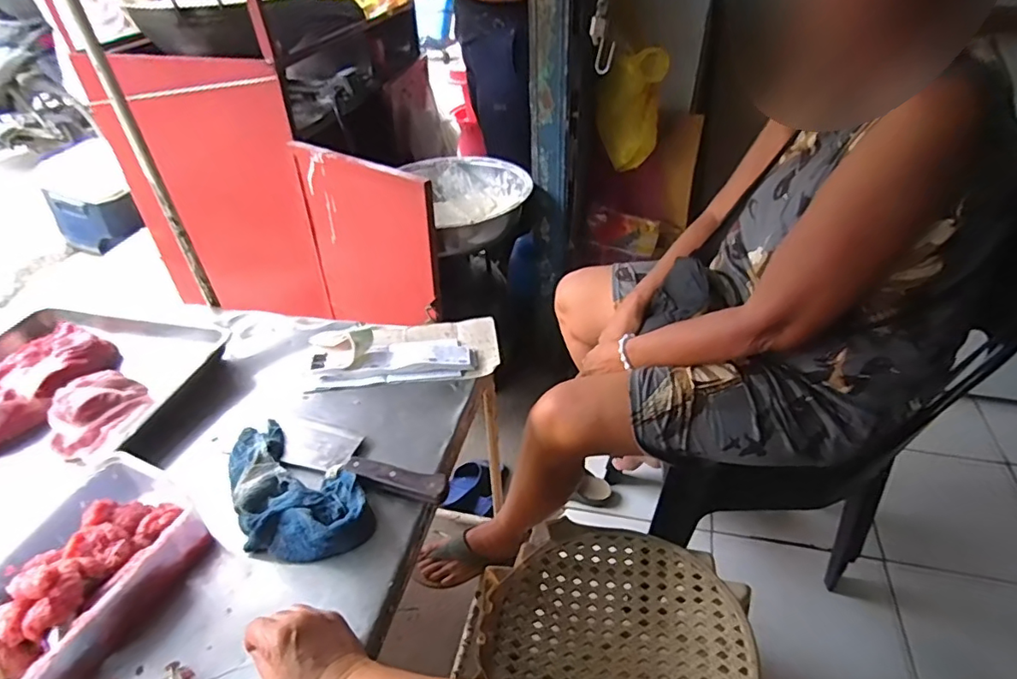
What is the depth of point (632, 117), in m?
1.428
